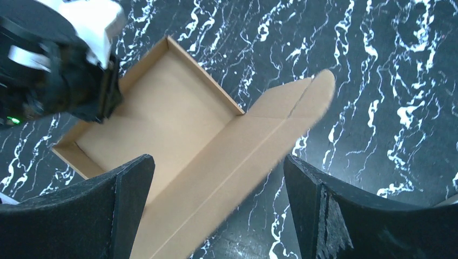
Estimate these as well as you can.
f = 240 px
Measured sideways from the fingers, the position of the cardboard at <177, 135> is 9 cm left.
Moving straight along its axis, the tool tip reaches the level of the cardboard at <177, 135> after 20 cm.
